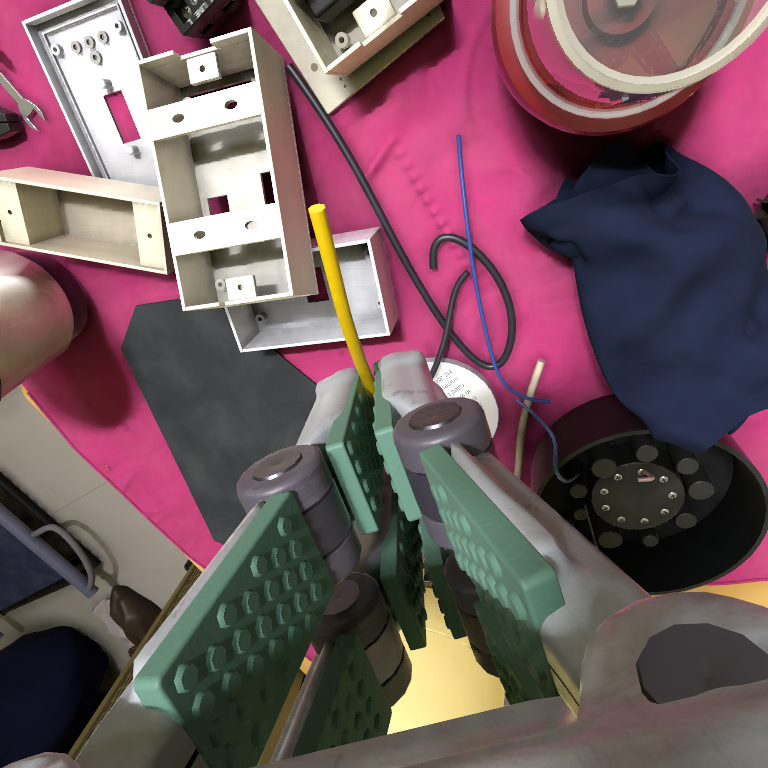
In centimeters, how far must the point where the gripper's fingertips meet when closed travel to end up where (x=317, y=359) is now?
26.9

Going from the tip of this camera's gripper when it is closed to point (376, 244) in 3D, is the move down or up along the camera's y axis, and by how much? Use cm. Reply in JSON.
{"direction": "up", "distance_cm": 10.7}

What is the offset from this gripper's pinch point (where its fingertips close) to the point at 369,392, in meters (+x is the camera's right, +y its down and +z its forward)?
(-0.008, -0.020, -0.001)

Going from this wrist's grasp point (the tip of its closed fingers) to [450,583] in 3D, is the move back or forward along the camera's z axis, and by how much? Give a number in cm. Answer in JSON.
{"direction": "back", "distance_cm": 3.4}

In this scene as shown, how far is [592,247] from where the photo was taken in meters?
0.268

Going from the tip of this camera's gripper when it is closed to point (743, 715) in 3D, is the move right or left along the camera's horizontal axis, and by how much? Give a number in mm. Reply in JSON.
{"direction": "right", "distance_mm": 16}

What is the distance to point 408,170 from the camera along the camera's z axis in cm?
31.0

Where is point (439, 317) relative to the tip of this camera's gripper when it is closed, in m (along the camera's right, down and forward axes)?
(0.033, -0.067, 0.220)

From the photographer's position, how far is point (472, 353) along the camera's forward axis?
35.7 cm

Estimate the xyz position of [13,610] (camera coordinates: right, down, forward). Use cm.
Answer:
(-89.5, 54.7, 124.8)

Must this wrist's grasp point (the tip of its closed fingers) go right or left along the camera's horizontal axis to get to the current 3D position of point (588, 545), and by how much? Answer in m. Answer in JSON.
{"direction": "right", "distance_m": 0.018}

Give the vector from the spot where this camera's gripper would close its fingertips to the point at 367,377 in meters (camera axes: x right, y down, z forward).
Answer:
(-0.008, -0.024, -0.005)

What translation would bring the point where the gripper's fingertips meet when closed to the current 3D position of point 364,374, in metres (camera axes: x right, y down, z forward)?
(-0.009, -0.024, -0.006)

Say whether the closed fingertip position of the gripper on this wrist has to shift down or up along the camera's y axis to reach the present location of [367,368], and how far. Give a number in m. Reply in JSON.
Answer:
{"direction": "up", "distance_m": 0.026}

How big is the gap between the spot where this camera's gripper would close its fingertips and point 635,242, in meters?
0.201

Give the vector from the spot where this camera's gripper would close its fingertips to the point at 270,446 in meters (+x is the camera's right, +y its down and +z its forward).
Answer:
(-0.100, 0.030, 0.308)

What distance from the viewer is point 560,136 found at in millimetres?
288
